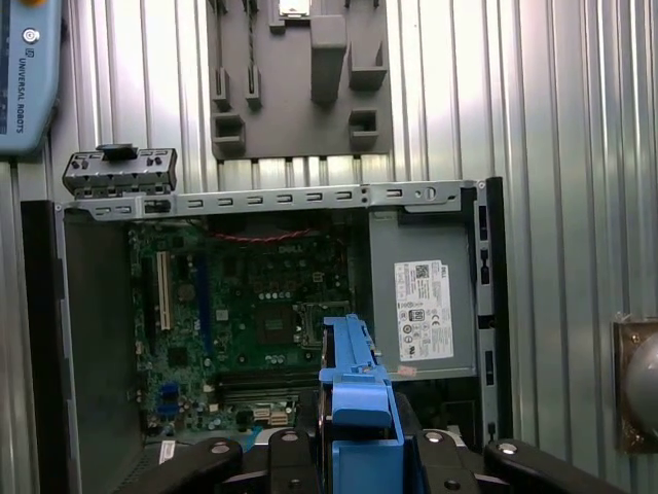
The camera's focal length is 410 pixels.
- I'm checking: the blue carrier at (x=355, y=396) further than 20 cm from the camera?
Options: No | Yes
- No
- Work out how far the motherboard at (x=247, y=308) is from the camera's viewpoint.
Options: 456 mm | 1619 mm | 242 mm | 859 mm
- 456 mm
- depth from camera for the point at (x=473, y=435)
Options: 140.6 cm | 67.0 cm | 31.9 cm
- 31.9 cm
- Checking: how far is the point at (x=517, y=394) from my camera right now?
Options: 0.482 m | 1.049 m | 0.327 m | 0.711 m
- 0.482 m
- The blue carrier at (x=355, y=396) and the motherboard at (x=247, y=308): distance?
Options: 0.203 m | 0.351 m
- 0.351 m
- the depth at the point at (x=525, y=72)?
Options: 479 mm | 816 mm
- 479 mm
